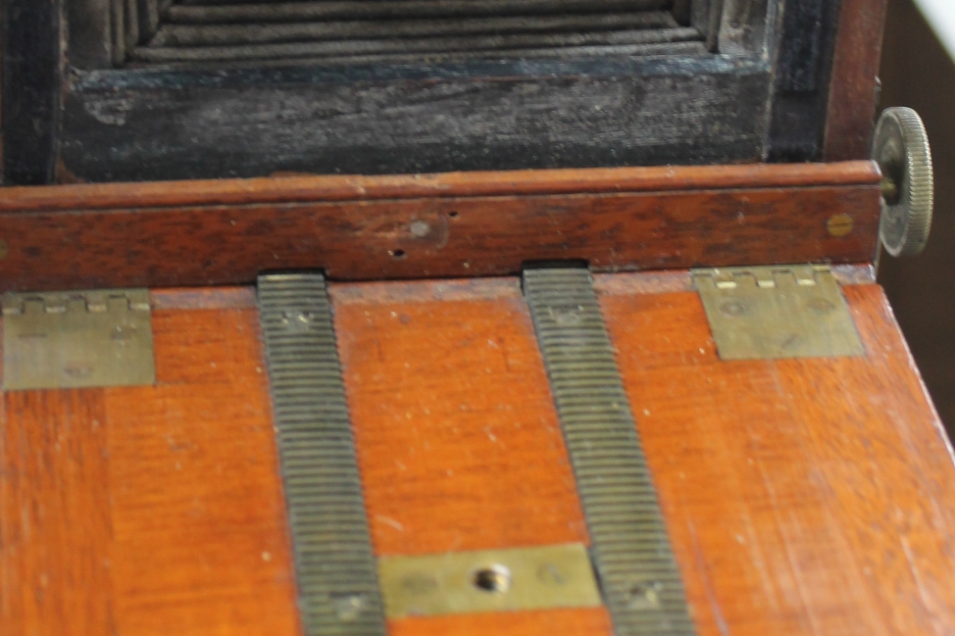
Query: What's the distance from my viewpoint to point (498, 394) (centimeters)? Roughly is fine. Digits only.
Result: 57
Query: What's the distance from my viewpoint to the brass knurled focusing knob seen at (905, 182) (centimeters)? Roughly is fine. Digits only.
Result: 60
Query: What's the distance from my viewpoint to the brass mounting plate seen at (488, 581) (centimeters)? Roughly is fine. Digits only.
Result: 54
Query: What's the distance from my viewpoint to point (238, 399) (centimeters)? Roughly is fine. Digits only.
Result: 57
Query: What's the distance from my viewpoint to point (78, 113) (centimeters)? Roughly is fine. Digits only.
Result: 59
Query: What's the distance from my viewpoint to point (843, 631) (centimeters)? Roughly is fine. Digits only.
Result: 54
